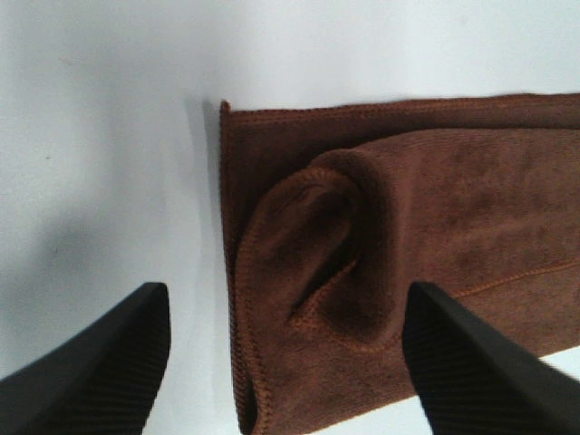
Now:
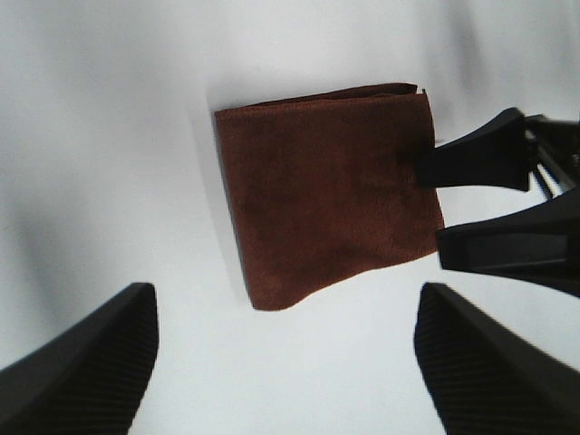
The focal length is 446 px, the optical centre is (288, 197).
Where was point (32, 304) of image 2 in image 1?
[79, 286]
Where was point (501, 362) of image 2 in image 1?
on the gripper
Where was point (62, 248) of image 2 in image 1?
[147, 210]
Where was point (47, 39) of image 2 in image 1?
out of view
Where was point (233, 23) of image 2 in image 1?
out of view
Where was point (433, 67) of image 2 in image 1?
out of view
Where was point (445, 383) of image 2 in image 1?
on the gripper
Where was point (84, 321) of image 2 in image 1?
on the gripper
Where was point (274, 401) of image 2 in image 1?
out of view
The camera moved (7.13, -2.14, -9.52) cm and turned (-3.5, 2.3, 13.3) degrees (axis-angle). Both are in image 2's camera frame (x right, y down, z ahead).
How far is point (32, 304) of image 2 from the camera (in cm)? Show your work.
Match in image 1: (79, 286)
Lens distortion: small
With the camera's turn undone = (79, 286) rotated by (3.5, -2.3, -13.3) degrees = (83, 307)
Shift in x = 83 - 32 = 51 px
Pixels from centre = 83 - 288 = -205 px
Depth = (focal length × move right - pixels from centre × move ahead) / shift = (446 × 7.13 - (-205) × (-9.52)) / 51 = (3179.98 - 1951.6) / 51 = 1228.38 / 51 = 24.1 cm
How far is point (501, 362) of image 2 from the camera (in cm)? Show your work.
Match in image 1: it moves with the camera, so can't triangulate
Estimated depth ≈ 8.1 cm
